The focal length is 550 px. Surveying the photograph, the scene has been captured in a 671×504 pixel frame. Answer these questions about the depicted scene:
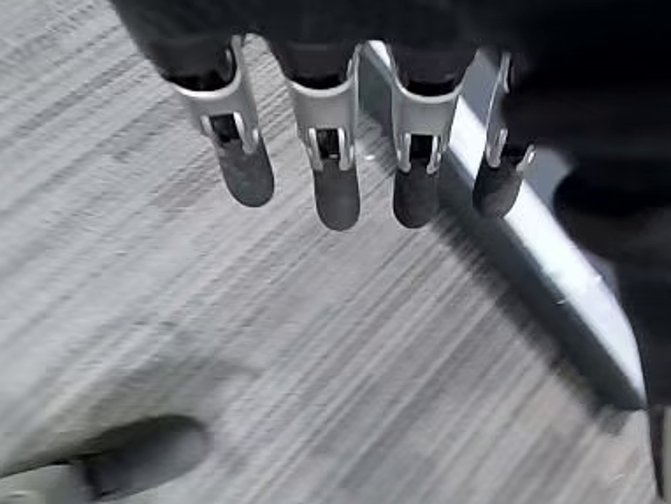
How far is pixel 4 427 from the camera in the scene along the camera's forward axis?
49.0cm

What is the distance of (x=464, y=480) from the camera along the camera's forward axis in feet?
1.89

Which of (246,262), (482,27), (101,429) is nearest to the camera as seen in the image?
(482,27)

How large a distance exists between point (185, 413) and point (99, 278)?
5.78 inches

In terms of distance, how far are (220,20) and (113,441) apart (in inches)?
19.87

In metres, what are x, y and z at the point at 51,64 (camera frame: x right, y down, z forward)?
(-0.250, -0.164, 0.550)

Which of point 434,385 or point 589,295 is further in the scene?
point 434,385

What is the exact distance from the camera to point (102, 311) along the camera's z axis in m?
0.53

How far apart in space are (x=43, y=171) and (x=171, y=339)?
0.602ft

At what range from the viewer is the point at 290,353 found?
0.56 metres

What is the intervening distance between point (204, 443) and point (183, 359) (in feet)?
0.27

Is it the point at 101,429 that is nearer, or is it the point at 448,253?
the point at 101,429

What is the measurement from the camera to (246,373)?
21.58 inches

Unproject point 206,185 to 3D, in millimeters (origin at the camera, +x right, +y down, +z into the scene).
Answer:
(-125, -63, 571)

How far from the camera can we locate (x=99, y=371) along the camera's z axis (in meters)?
0.52

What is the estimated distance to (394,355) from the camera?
585mm

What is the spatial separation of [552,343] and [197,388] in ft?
1.34

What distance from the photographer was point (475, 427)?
591 millimetres

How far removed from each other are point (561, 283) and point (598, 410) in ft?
0.76

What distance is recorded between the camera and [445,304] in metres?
0.61

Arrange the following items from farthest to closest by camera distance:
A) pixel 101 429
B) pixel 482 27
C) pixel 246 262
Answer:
pixel 246 262 → pixel 101 429 → pixel 482 27

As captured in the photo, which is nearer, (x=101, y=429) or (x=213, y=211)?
(x=101, y=429)

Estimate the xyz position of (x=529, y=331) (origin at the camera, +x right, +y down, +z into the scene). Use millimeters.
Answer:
(233, 94, 633)
